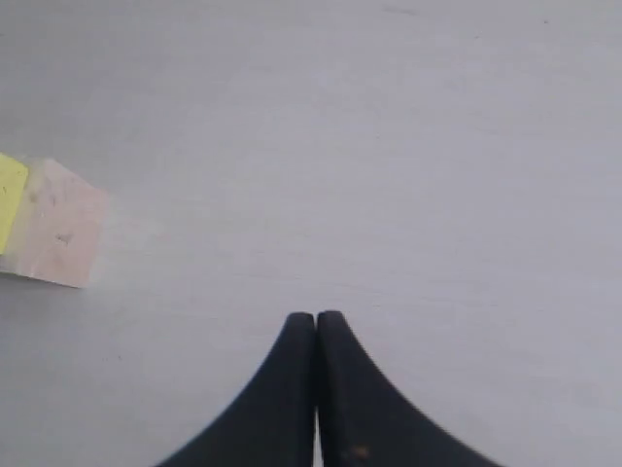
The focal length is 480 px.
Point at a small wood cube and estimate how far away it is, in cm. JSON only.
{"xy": [56, 226], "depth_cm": 34.1}
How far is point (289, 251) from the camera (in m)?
0.375
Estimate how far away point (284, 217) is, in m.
0.383
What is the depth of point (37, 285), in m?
0.390
